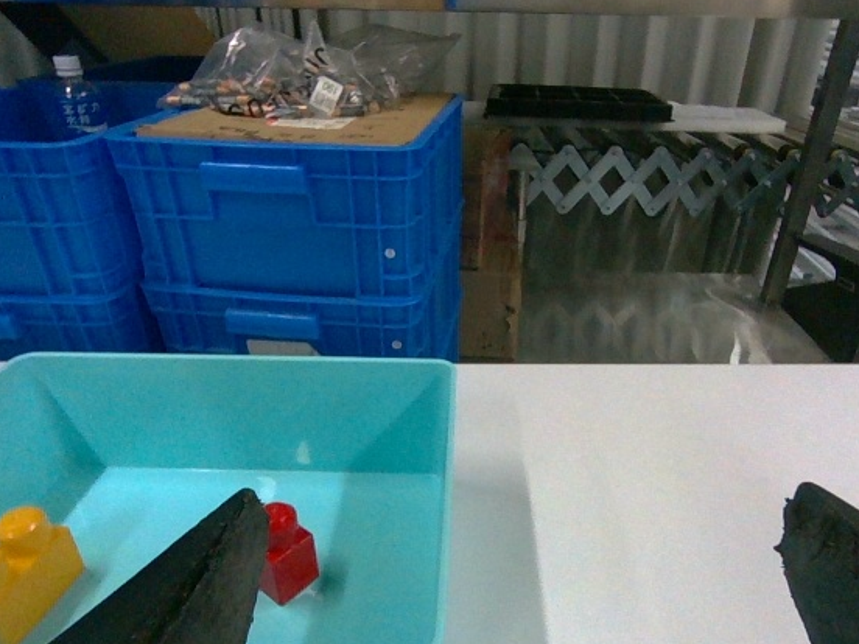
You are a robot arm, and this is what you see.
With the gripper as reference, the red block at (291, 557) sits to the left.
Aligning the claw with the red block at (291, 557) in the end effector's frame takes 0.114 m left and 0.216 m down.
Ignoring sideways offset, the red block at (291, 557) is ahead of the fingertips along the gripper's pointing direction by 0.186 m.
